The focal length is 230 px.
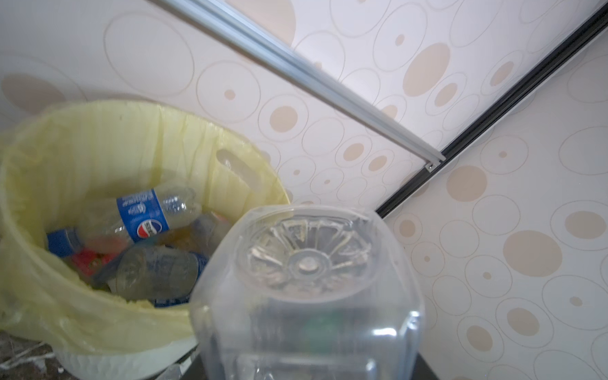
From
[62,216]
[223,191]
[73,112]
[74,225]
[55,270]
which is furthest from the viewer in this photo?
[223,191]

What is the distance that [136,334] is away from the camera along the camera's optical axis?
0.537ft

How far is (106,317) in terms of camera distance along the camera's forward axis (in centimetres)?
15.3

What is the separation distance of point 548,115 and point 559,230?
0.268 m

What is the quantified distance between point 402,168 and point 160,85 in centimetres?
65.6

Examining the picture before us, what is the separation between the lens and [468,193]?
0.672 metres

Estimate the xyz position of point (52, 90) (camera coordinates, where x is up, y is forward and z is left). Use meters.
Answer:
(0.125, 0.317, 0.339)

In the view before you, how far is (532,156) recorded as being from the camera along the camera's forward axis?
0.579 m

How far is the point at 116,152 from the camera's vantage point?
0.301m

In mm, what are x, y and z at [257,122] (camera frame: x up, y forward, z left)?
(123, 454, 90)

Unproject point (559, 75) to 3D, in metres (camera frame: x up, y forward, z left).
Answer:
(0.267, 0.568, -0.637)

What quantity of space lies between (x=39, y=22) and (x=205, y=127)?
19.6cm

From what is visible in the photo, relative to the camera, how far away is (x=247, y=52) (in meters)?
0.360

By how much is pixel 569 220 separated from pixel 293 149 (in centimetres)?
64.9

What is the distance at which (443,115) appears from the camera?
0.610m

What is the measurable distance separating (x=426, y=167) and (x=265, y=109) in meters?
0.572

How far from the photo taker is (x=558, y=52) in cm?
55.8

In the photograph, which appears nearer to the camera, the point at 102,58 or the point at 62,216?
the point at 62,216

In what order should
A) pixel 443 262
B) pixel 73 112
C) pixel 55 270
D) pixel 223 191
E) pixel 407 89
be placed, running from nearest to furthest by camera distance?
pixel 55 270 < pixel 73 112 < pixel 223 191 < pixel 407 89 < pixel 443 262

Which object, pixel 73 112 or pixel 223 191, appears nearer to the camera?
pixel 73 112

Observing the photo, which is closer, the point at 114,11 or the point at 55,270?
the point at 55,270

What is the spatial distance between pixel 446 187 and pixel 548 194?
0.225 m

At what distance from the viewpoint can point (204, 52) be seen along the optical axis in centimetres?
34.3
